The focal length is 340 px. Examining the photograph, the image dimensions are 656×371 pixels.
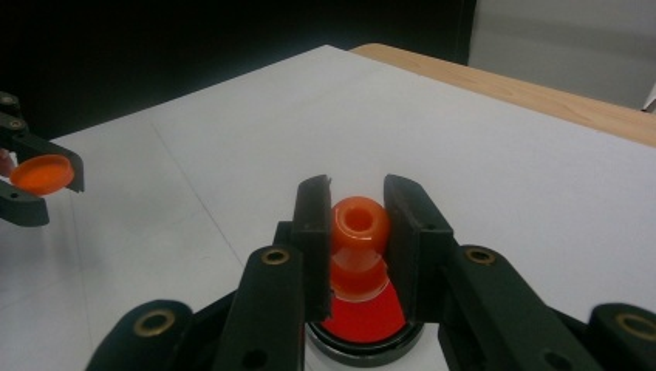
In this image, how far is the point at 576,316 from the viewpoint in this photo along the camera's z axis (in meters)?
0.167

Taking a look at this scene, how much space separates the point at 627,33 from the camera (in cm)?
115.3

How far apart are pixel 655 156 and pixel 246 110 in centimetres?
37.5

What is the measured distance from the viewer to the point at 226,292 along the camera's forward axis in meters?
0.205

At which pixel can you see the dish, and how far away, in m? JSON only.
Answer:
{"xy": [364, 323], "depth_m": 0.166}

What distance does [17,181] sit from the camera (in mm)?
175

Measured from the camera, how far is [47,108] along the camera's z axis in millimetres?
430

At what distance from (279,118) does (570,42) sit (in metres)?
1.408

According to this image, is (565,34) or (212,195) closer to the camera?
(212,195)

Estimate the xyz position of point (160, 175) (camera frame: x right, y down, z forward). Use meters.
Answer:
(-0.156, -0.009, 0.313)

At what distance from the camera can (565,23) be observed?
1248 mm

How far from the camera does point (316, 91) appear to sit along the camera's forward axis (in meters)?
0.412

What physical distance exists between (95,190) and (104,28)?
0.282 metres

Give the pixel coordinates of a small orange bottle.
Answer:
[358,231]

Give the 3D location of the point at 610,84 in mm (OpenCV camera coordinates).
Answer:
(1065, -380, 1257)

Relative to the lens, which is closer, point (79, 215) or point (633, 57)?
point (79, 215)

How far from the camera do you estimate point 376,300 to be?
17.5 cm

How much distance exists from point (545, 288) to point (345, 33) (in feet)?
2.498

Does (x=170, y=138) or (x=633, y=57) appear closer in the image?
(x=170, y=138)
